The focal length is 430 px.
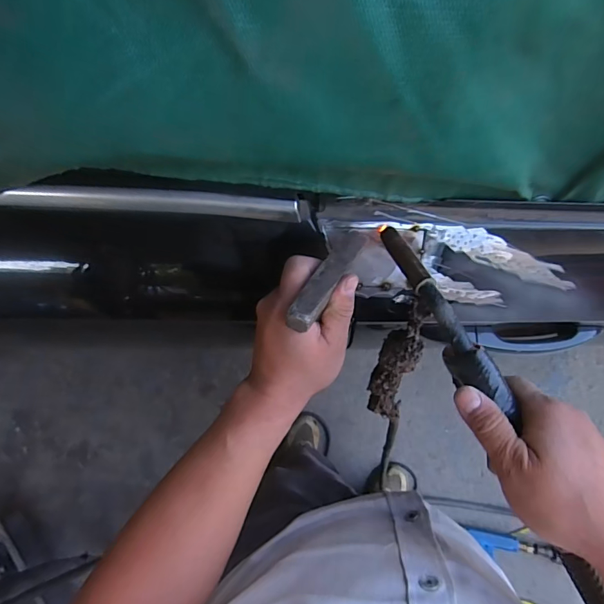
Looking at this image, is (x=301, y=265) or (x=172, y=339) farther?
(x=172, y=339)

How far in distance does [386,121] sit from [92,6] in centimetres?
16.5

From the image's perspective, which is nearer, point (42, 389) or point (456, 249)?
point (456, 249)

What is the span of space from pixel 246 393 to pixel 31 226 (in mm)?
1600

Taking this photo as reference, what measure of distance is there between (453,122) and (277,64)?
0.115 metres

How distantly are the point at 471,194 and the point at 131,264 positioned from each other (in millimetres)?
1474

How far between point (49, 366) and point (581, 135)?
144.6 cm

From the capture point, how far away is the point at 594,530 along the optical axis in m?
0.240

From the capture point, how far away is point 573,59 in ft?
0.857

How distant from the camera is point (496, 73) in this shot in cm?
24.4

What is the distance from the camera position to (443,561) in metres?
0.310

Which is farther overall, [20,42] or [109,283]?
[109,283]

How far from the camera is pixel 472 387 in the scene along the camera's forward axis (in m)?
0.295

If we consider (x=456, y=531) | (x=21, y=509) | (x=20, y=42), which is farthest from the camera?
(x=21, y=509)

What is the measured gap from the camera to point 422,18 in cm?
21.3

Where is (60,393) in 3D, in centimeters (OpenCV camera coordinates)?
(-73.0, 27.7, 134.1)

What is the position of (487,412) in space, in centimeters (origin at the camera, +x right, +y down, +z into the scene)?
(12.6, 7.5, 28.3)

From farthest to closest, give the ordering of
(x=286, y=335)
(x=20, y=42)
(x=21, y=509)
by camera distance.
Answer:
(x=21, y=509) → (x=286, y=335) → (x=20, y=42)

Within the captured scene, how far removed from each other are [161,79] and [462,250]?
0.291m

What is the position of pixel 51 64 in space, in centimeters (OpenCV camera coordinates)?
(-13.2, -12.7, 23.3)

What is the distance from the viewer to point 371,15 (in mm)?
213

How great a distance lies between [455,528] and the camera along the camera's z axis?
392 millimetres

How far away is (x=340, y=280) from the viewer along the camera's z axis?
0.332 meters
